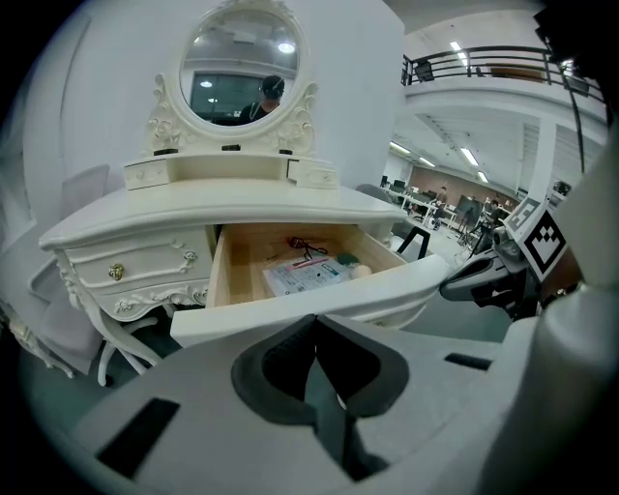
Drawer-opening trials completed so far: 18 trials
Q1. What is the distance between the camera and the printed packet at (308, 276) (centimetres)?
A1. 28.4 cm

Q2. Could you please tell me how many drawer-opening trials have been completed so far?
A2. So far, 18 trials have been completed.

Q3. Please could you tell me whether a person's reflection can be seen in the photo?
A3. Yes, a person in dark headwear is reflected in the mirror.

Q4. Quick one: the surface at (222, 273) or the surface at (275, 194), which is farther out from the camera?
A4. the surface at (275, 194)

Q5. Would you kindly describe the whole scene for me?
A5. A cream-white dressing table with carved details and an oval mirror stands against a pale wall, and its middle drawer is pulled out with a printed packet and a few small items inside. Dark gripper jaws are in the foreground, with another gripper carrying a black-and-white marker at the right. Behind it is a large room with desks, ceiling lights and a railed upper level.

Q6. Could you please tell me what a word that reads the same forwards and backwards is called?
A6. A palindrome

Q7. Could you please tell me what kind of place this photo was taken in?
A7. A large indoor workspace

